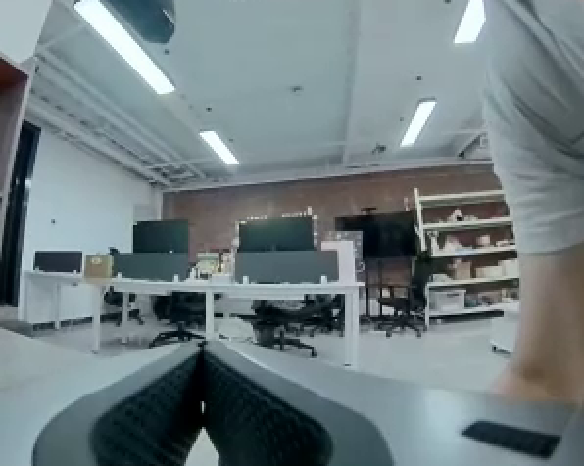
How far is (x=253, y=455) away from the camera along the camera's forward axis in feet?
0.271

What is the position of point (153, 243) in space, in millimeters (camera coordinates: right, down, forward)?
(-1310, 120, 2616)

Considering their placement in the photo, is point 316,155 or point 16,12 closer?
point 16,12

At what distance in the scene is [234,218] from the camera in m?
5.200

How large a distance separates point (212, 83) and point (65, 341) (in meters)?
3.454

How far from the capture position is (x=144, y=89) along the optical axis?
279.0 cm

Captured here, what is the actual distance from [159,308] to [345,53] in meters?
3.571

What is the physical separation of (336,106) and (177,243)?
2752 mm

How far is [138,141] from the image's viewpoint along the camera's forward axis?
12.829 ft

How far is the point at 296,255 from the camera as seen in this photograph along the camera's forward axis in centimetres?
238.3

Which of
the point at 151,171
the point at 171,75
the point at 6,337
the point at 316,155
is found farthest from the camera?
the point at 316,155

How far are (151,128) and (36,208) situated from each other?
1.979m

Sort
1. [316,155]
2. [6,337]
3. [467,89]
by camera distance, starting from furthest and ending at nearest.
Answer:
[316,155], [467,89], [6,337]

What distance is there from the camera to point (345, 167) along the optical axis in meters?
5.497

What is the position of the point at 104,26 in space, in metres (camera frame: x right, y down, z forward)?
(-1.162, -1.399, 1.412)

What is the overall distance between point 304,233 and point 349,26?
6.351 ft

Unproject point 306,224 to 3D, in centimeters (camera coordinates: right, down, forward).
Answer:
(12.2, -7.2, 247.6)

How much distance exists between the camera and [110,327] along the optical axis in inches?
135.15

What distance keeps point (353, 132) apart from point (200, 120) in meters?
2.304

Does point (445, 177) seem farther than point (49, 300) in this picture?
Yes

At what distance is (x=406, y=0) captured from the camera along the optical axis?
2.141 meters

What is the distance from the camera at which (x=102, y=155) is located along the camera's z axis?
3.968m

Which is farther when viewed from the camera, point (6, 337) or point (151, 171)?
point (151, 171)
